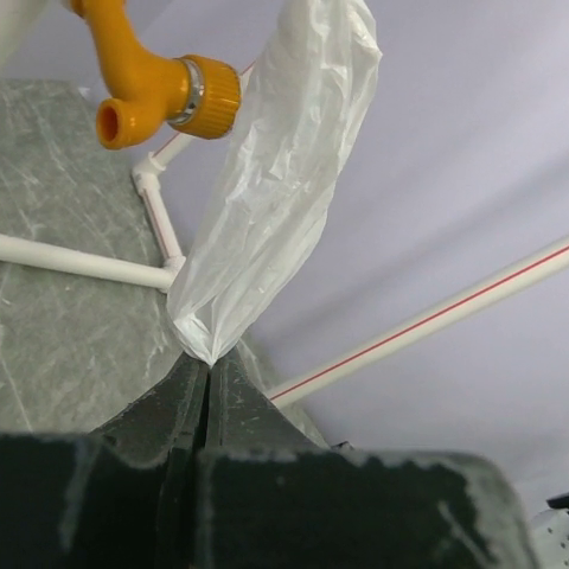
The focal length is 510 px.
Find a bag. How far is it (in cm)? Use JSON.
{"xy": [274, 178], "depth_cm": 12.6}
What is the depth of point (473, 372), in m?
0.739
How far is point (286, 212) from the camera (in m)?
0.127
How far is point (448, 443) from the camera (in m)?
0.791
